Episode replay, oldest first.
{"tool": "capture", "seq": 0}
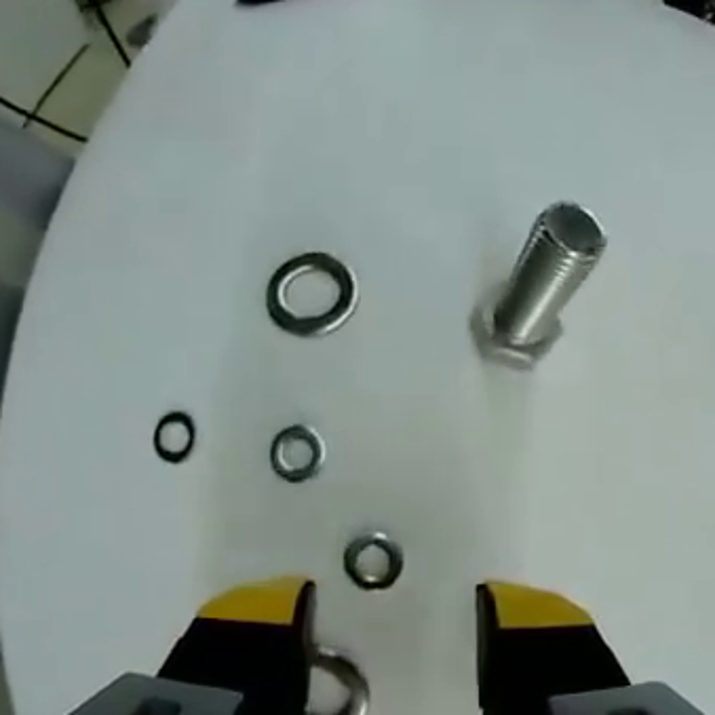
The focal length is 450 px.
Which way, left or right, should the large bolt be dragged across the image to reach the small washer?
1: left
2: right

1

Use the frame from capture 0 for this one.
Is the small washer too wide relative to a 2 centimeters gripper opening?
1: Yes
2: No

1

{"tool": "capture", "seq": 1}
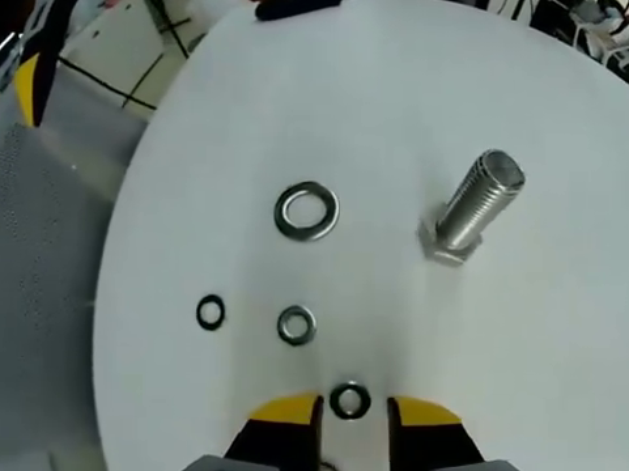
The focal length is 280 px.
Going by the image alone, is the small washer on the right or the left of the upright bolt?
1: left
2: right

1

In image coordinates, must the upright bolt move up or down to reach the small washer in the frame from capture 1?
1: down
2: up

1

